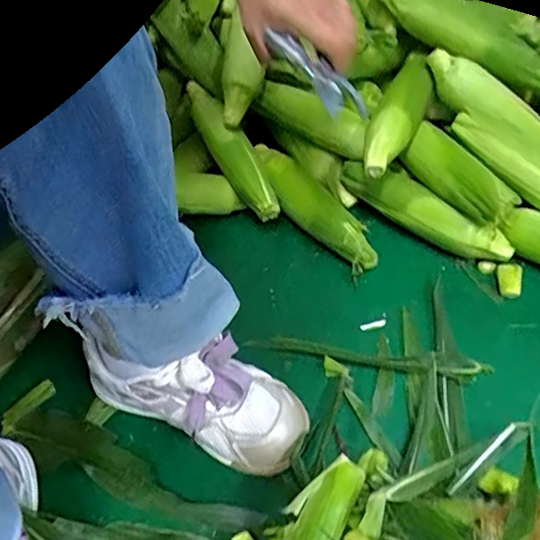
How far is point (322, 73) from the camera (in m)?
0.460
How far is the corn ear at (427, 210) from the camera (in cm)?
66.7
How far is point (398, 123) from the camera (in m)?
0.632
